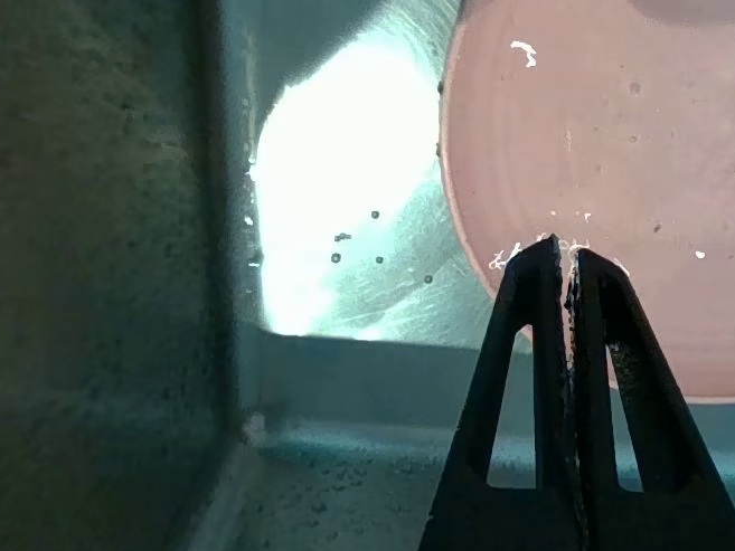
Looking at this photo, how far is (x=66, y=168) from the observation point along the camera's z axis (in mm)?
166

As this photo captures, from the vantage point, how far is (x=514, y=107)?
8.51 inches

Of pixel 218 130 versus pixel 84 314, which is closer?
pixel 84 314

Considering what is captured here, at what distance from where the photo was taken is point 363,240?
261 mm

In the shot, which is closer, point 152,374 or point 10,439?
point 10,439

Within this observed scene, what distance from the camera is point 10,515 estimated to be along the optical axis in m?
0.16

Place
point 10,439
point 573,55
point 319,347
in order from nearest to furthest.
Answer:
1. point 10,439
2. point 573,55
3. point 319,347

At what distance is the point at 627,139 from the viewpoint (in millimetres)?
220

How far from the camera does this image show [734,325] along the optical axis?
23.8 cm

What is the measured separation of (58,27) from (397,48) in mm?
102

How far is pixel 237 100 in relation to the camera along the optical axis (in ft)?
0.78

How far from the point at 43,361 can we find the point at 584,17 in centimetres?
16.3

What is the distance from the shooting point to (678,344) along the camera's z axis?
9.56 inches

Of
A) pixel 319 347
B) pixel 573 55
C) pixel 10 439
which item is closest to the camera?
pixel 10 439

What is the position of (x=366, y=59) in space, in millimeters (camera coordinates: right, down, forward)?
(1, -67, 230)

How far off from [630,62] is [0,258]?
169 millimetres

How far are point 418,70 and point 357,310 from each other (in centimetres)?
9.1

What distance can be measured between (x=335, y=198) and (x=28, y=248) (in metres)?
0.12

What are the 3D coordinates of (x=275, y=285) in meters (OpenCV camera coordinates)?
(-0.031, 0.004, 0.272)

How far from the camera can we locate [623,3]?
0.657ft

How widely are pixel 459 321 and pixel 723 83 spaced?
12.3 centimetres

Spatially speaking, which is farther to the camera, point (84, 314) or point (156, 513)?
point (156, 513)

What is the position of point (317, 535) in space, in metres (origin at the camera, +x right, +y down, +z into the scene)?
(-0.017, 0.095, 0.269)
